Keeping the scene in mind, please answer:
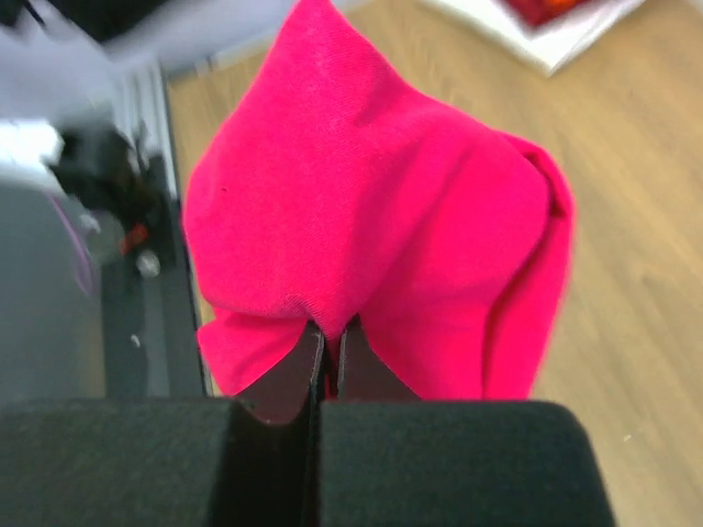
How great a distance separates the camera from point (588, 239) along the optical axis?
0.442 m

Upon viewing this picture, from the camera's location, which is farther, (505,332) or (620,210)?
(620,210)

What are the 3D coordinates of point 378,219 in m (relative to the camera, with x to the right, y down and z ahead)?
(0.007, -0.015, 0.135)

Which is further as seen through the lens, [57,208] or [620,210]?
[57,208]

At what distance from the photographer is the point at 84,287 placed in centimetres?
57.9

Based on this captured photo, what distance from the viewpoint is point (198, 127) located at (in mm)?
642

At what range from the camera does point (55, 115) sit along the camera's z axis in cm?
75.1

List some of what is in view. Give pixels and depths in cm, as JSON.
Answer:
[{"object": "bright pink-red cloth t-shirt", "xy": [363, 208], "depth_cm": 12.9}]

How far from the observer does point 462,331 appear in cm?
16.8

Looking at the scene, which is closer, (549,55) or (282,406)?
(282,406)

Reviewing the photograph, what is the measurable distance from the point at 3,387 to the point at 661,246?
0.784 meters

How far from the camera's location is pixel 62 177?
0.472m

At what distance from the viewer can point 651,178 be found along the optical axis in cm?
44.9

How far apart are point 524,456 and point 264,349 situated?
123 mm

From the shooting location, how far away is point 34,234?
0.634 meters

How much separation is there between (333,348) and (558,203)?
12.9cm

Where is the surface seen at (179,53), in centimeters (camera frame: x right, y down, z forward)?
(-29.3, -35.6, 71.5)
